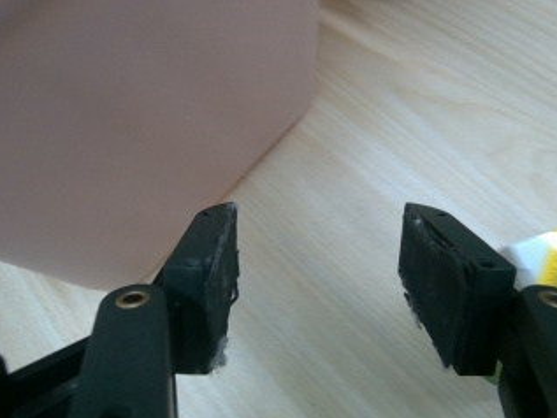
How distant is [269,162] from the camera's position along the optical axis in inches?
7.52

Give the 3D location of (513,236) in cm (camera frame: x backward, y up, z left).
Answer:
(-16.9, -1.2, -10.6)

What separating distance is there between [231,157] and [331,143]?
0.183 feet

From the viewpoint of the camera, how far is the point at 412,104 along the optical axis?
199 mm

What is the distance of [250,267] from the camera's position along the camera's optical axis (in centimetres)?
17.1

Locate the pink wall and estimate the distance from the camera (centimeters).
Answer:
(92, 130), 10.1 centimeters

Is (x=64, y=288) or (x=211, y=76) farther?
(x=64, y=288)

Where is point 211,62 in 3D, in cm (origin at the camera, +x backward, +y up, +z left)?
(-12.0, 4.6, 2.1)

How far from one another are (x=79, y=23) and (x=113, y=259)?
0.091m

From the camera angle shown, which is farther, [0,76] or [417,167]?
[417,167]

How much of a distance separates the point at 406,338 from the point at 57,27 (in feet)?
0.507

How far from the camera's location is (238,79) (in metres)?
0.137

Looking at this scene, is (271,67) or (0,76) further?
(271,67)

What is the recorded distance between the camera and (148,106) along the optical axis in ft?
0.366

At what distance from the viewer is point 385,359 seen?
15.3 cm

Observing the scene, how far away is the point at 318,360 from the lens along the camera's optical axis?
0.509 feet

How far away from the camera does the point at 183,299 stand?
0.240ft
